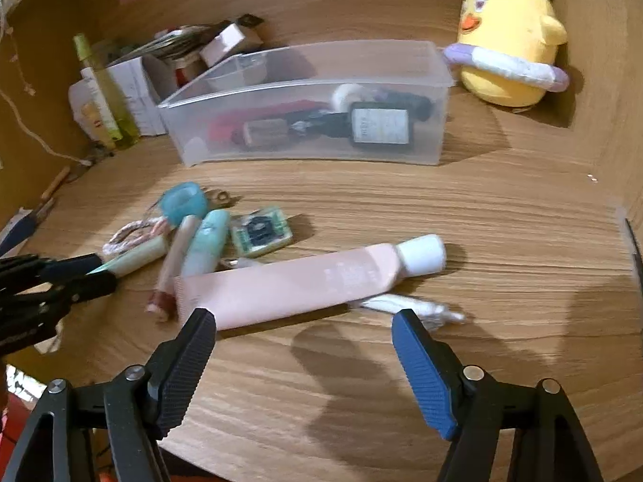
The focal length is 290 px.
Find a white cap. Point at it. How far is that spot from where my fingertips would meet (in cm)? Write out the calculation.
Where the fingertips would meet: at (304, 320), depth ≈ 12.9 cm
White cap: at (424, 255), depth ≈ 14.1 cm
Ahead = object depth - fingertip depth = 14.1 - 12.9 = 1.2 cm
Right of the fingertips ≈ 6.2 cm
Down from the fingertips ≈ -2.9 cm
Total distance = √(ahead² + right² + down²) = √(1.2² + 6.2² + (-2.9)²) = 6.9 cm
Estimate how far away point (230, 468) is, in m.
0.10
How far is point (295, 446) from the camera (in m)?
0.11
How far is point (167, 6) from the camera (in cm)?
36.1
